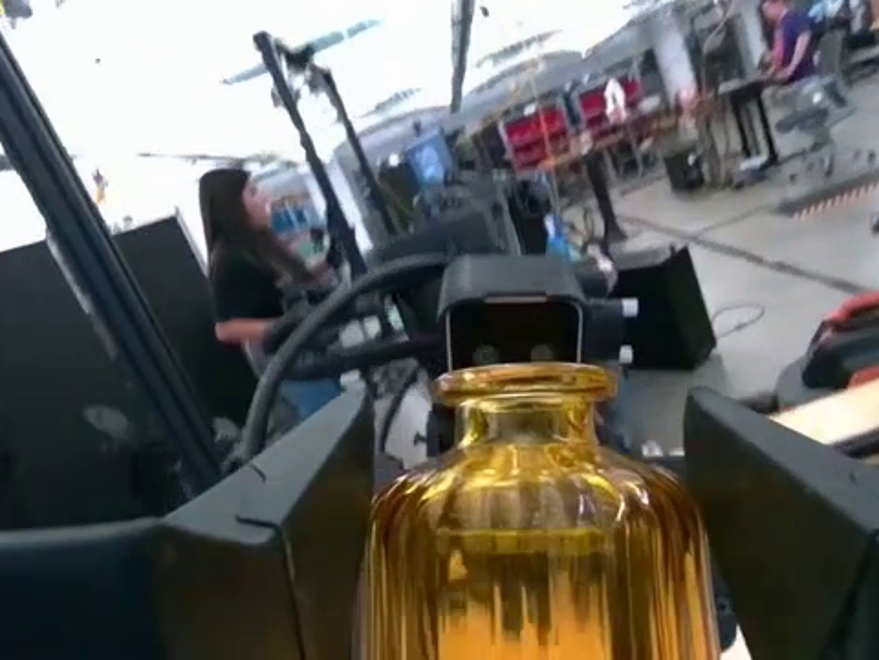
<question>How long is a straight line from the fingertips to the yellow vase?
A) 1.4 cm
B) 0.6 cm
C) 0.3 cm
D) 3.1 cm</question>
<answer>D)</answer>
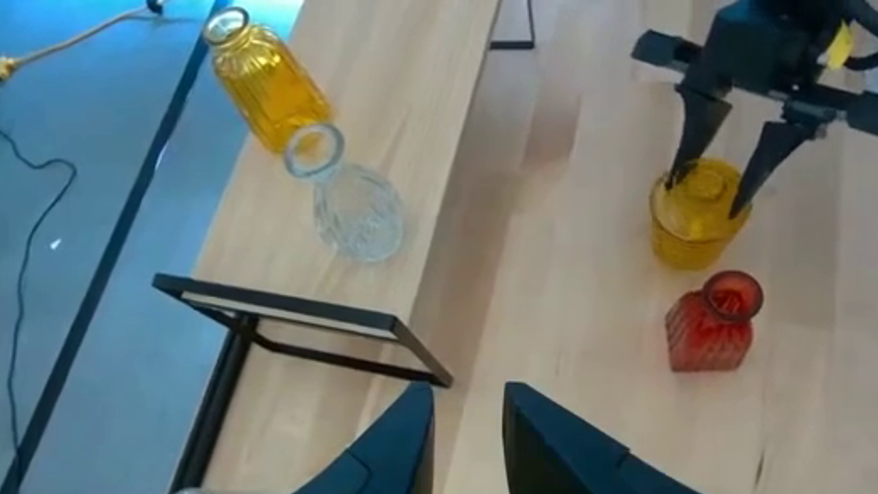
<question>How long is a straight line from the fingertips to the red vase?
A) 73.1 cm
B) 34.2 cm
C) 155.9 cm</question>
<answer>B)</answer>
